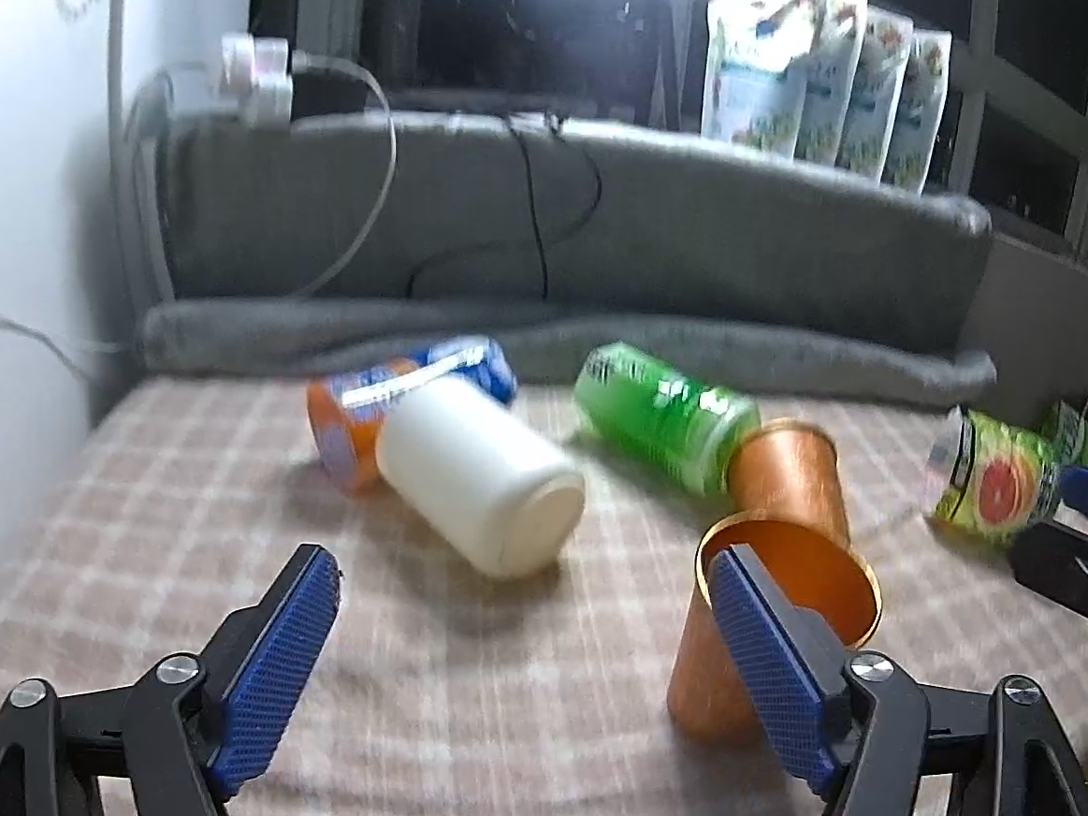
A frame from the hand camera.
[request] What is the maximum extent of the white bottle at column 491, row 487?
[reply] I'd put the white bottle at column 491, row 487 at 4.4 inches.
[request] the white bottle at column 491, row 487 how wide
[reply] I'd say 2.6 inches.
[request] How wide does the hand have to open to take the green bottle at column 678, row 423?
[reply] 2.3 inches wide.
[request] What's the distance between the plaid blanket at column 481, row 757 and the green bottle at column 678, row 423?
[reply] 8.5 inches or so.
